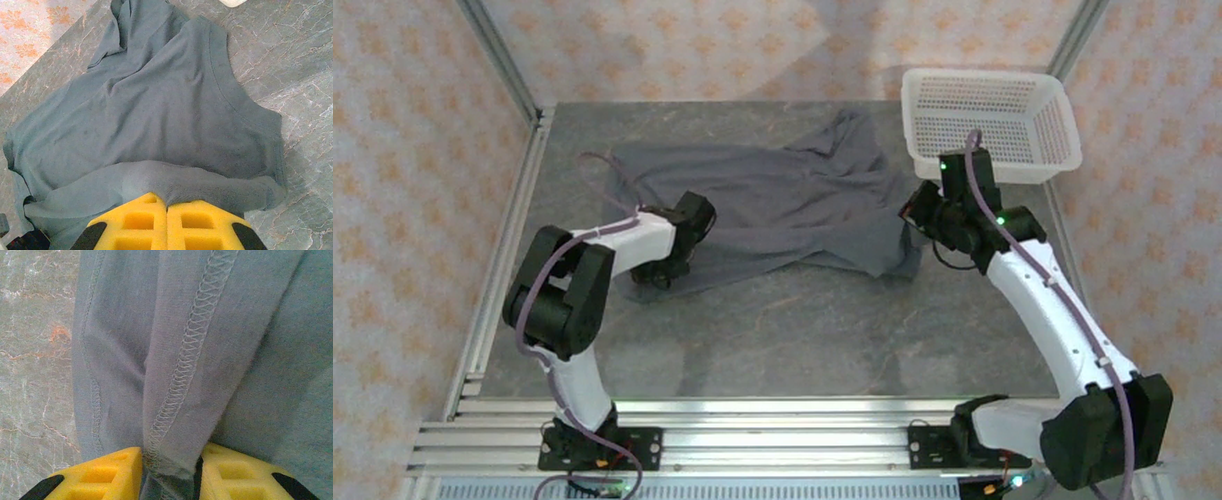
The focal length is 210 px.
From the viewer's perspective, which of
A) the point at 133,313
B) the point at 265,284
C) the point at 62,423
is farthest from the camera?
the point at 62,423

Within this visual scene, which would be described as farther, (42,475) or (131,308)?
(42,475)

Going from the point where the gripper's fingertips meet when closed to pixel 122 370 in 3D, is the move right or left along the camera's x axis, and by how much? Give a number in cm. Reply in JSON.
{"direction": "left", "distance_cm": 2.3}

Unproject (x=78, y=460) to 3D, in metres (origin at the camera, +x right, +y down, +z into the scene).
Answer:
(-0.054, 0.053, 0.127)

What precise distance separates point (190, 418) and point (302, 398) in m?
0.04

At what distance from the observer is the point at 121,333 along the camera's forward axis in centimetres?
11.2

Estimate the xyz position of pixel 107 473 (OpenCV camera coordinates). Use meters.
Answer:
(-0.020, 0.035, 0.072)

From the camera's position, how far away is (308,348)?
0.07 m

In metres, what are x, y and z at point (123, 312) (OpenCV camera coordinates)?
(-0.022, -0.035, 0.113)

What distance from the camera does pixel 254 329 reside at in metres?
0.06

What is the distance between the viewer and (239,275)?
0.06 m

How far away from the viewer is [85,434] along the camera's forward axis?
0.12 m

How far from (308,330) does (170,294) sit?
0.05m

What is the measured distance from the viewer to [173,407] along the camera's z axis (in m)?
0.07

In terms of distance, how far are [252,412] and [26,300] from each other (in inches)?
6.44

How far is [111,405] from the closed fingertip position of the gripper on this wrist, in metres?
0.04

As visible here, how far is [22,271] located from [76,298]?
0.06 meters

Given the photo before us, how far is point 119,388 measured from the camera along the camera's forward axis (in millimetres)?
113

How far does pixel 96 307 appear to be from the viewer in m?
0.12

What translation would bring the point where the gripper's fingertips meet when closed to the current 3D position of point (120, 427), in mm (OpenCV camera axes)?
(-24, -7, 16)

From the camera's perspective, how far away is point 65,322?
0.428 feet

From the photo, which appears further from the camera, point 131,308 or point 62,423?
point 62,423

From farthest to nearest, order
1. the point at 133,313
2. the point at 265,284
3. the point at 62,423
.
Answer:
the point at 62,423
the point at 133,313
the point at 265,284

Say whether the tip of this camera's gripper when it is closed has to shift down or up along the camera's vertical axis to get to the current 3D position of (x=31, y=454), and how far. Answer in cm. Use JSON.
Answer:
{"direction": "down", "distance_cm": 2.1}

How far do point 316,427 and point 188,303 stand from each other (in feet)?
0.22

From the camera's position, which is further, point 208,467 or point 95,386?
point 95,386

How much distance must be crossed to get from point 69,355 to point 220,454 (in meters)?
0.11
